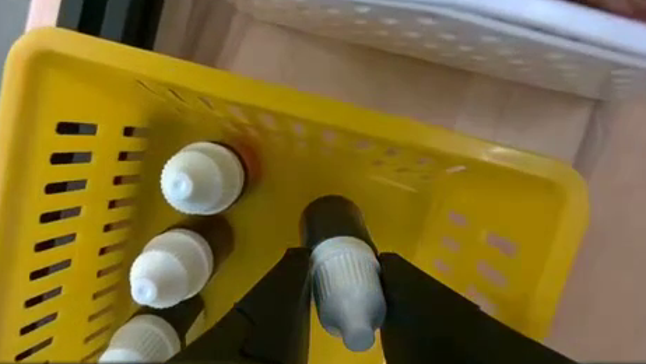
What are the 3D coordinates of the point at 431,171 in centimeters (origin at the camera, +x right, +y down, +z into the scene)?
(2.8, -0.3, 12.1)

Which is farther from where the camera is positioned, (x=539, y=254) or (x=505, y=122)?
(x=505, y=122)

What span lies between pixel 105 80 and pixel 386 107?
0.078 meters

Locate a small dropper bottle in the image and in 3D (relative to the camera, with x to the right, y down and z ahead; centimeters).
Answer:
(343, 277), at (0.4, 1.9, 9.2)

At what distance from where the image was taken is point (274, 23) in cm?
13.2

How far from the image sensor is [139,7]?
12.6 centimetres

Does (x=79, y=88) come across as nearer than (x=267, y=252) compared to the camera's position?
Yes

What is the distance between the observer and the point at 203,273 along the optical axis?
112mm

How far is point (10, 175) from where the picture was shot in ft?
0.289

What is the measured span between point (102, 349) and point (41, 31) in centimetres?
10.1

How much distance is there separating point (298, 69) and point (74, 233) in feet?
0.253

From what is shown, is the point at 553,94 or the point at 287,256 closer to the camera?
the point at 287,256

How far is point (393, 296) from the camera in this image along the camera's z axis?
86 millimetres

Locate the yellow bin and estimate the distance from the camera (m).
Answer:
(60, 144), 0.098 m

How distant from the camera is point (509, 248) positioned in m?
0.098

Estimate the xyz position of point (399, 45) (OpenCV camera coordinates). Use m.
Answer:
(0.019, -0.034, 0.116)

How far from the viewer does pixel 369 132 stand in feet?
0.277

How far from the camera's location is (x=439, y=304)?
7.7cm
